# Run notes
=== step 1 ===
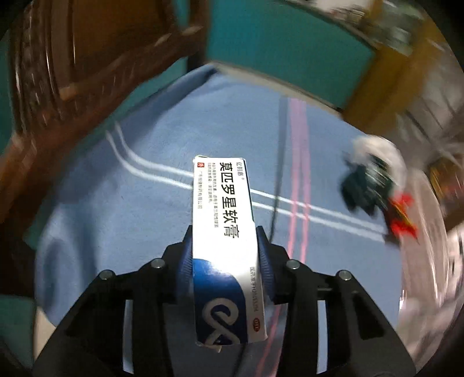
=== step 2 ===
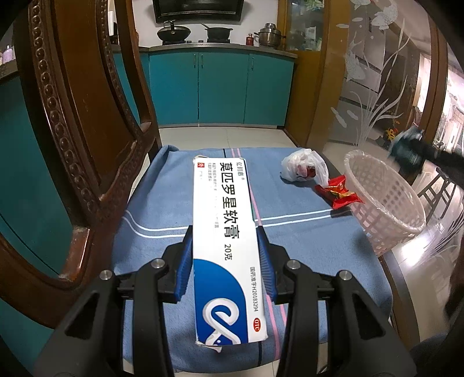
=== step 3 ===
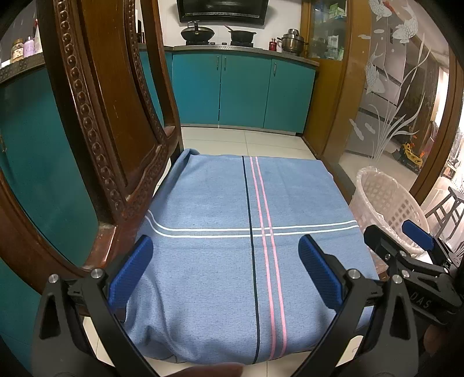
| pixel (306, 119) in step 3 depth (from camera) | 154.7 centimetres |
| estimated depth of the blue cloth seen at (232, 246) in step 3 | 26.7 centimetres |
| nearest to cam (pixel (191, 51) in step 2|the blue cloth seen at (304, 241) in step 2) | the blue cloth seen at (304, 241) in step 2 |
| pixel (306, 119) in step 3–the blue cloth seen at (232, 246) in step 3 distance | 169.1 centimetres |
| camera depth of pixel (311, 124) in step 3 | 146.4 centimetres |
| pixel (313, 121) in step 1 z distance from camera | 25.9 centimetres |
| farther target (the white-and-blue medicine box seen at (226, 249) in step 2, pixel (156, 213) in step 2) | pixel (156, 213) in step 2 |
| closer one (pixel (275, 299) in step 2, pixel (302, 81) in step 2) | pixel (275, 299) in step 2 |
